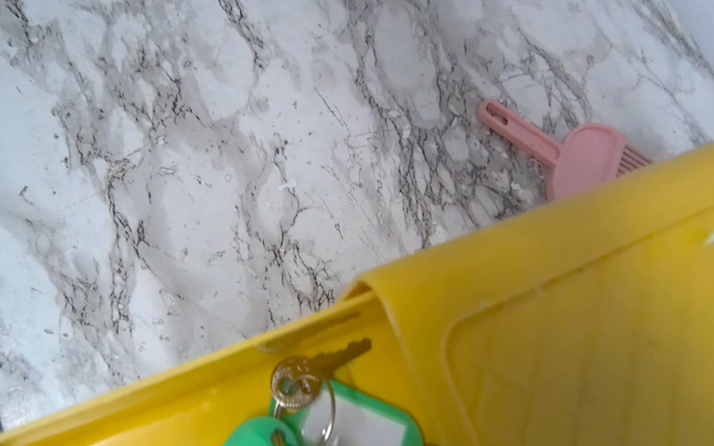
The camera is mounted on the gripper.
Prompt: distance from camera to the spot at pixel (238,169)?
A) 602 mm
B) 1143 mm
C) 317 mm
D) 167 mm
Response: C

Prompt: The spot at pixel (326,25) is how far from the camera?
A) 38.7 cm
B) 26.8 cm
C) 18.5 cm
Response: A

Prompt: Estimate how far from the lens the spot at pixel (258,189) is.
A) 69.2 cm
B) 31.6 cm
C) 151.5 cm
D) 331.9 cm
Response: B

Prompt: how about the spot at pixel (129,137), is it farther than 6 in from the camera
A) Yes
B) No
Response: A

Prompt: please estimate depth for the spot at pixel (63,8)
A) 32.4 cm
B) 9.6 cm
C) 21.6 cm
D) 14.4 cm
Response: A

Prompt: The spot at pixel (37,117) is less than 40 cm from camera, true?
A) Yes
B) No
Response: A

